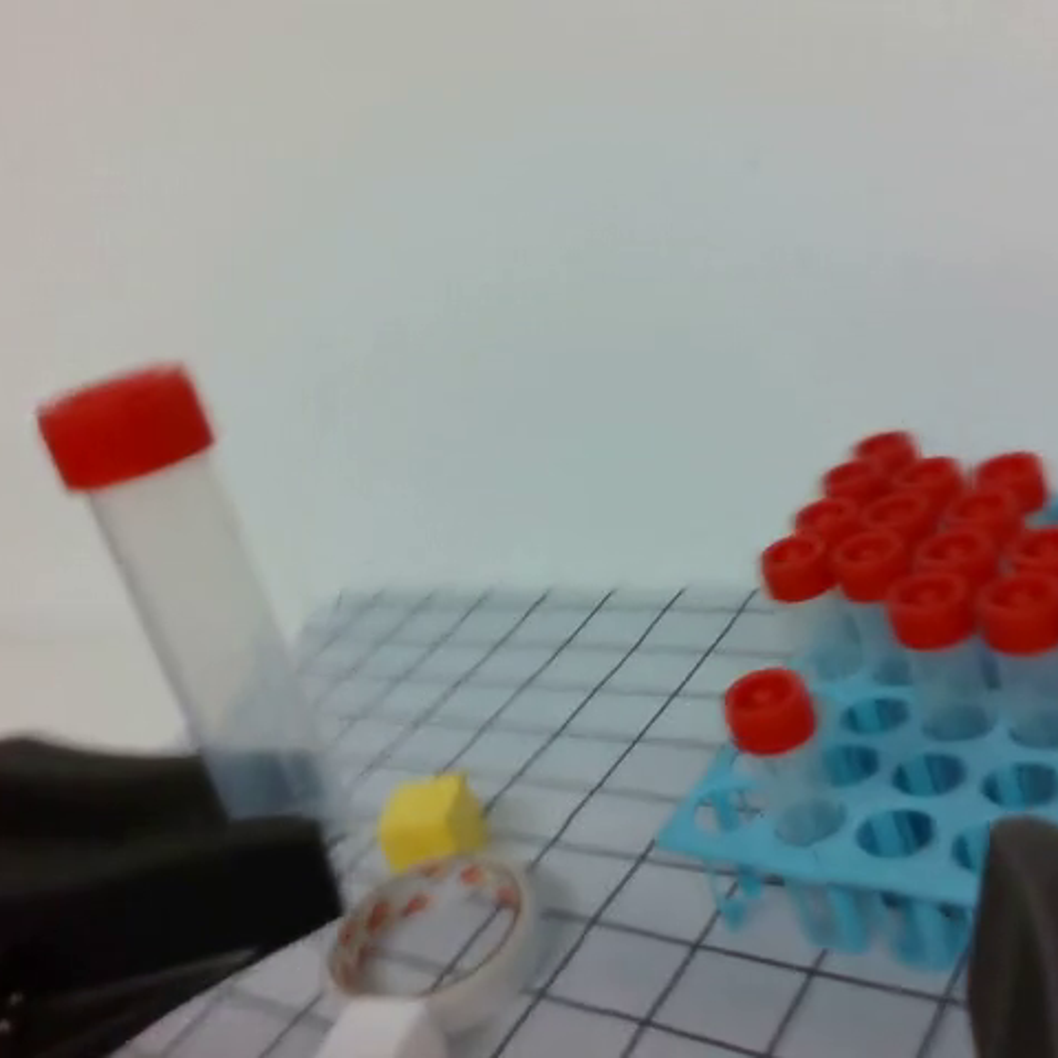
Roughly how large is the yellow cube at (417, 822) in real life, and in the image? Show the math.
True span ≈ 4.6 cm
Edges: (379, 833), (479, 806)
Span in the image = √((479 - 379)² + (833 - 806)²) = 104 px
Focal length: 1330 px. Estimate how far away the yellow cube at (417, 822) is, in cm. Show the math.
Depth = focal length · true span / span in the image = 1330 · 4.6 / 104 = 58.8 cm
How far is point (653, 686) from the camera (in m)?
0.663
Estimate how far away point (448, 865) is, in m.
0.557
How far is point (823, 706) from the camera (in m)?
0.510
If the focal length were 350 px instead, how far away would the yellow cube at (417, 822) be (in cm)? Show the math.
Depth = focal length · true span / span in the image = 350 · 4.6 / 104 = 15.5 cm
